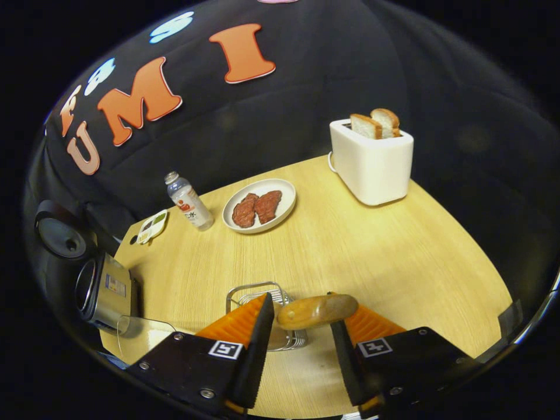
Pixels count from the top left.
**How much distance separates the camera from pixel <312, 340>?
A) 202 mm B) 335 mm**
A

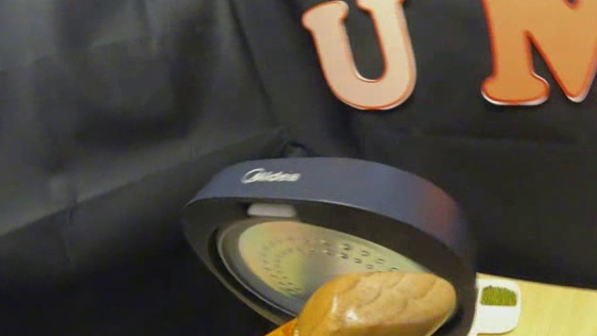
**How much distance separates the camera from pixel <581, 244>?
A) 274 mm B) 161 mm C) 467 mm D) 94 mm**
C

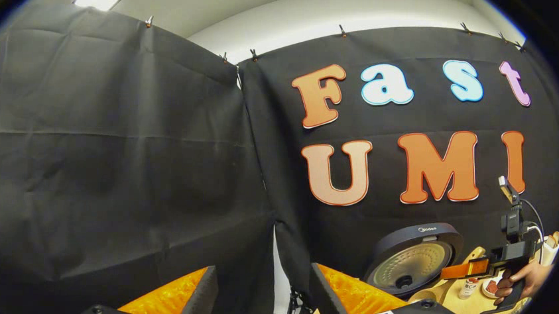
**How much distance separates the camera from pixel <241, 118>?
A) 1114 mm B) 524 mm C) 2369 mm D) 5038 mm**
A

